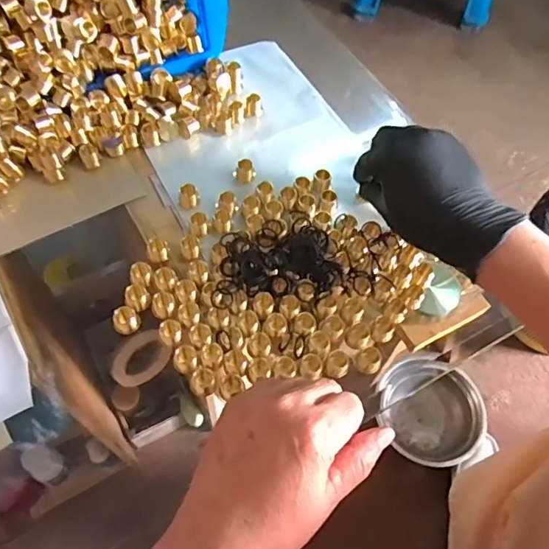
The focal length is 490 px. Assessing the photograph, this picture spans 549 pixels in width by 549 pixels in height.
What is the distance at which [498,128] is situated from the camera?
4.070 ft

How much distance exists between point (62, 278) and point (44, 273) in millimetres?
30

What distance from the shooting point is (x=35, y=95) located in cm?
48.0

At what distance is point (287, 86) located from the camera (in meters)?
0.576

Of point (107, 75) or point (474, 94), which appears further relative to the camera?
point (474, 94)

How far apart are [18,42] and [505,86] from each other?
1182mm

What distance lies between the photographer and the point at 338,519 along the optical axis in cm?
77.1

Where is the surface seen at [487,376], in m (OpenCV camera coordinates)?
(0.404, 0.194, 0.947)

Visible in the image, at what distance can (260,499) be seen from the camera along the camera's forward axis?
0.261 m

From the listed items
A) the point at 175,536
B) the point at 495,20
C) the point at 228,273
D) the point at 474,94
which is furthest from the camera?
the point at 495,20

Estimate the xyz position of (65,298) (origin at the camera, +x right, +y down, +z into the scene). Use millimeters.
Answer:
(-330, 38, 767)

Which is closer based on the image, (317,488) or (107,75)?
(317,488)

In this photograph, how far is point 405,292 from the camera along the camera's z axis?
43.6cm

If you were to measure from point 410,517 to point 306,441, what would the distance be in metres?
0.636

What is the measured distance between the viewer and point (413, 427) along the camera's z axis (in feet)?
2.831

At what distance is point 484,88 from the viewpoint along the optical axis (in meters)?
1.282

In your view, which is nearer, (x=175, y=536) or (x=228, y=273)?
(x=175, y=536)

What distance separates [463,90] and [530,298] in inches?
42.21

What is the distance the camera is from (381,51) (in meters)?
1.391

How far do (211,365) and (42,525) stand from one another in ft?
2.005

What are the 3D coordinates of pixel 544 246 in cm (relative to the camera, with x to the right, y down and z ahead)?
(19.1, -1.9, 35.6)

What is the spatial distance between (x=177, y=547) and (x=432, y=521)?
2.165 ft

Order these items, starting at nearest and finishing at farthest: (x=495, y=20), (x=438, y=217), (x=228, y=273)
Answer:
(x=438, y=217)
(x=228, y=273)
(x=495, y=20)
